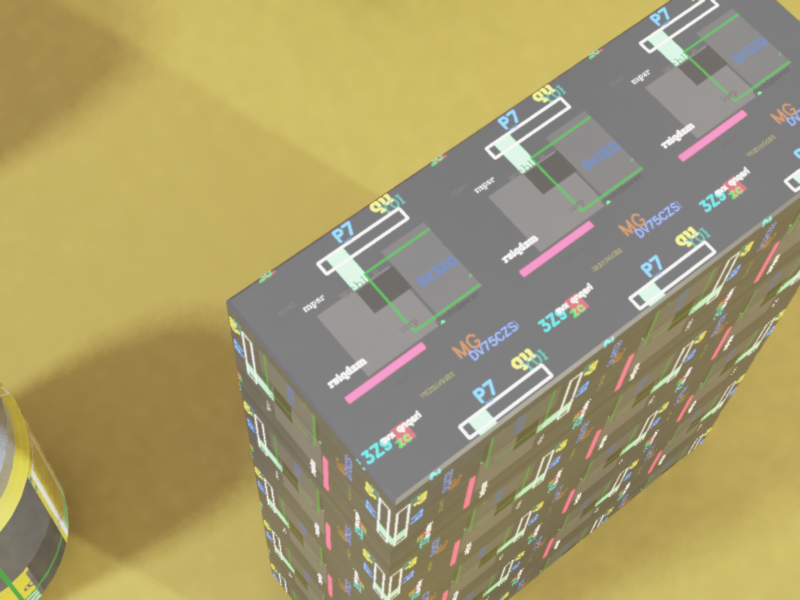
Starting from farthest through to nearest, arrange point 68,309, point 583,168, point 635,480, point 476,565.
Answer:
point 68,309, point 635,480, point 476,565, point 583,168

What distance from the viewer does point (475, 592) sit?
0.468m

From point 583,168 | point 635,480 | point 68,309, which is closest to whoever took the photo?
point 583,168

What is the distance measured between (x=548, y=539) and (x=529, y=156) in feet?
0.595

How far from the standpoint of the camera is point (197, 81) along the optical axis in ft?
2.062

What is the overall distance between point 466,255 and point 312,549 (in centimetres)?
13.2

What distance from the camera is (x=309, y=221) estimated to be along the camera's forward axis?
59.9 centimetres

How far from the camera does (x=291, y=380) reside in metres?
0.321

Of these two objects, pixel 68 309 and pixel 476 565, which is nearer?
pixel 476 565

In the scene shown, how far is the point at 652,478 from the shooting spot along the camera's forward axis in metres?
0.544

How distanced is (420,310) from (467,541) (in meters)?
0.092

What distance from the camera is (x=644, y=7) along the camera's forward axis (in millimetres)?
654

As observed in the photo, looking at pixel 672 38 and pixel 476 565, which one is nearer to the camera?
pixel 672 38

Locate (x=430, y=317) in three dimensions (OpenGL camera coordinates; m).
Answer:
(0.007, -0.004, -0.328)

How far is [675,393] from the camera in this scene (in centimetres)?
43.7

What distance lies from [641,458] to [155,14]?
1.002 feet

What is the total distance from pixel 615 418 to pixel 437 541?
0.068m

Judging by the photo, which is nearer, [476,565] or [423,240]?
[423,240]

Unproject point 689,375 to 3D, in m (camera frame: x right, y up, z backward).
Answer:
(0.086, -0.022, -0.429)

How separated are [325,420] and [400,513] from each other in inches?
1.03

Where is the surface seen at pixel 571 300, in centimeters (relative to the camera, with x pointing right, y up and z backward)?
(3.9, 0.0, -33.1)

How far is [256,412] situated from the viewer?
1.233ft

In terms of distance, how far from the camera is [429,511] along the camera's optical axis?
335mm
